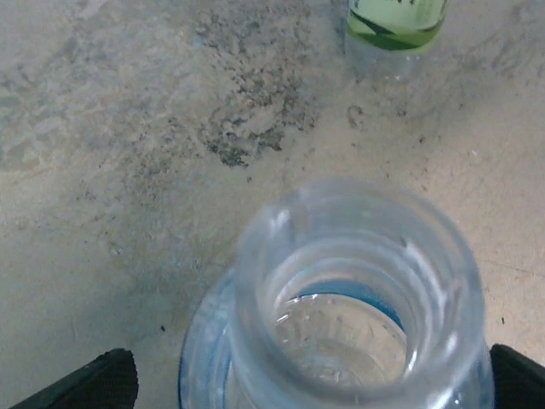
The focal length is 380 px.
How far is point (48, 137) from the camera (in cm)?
25.1
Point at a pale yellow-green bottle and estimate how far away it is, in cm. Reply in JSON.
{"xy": [389, 34], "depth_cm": 23.7}
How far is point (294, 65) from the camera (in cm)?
28.3
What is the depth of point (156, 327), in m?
0.193
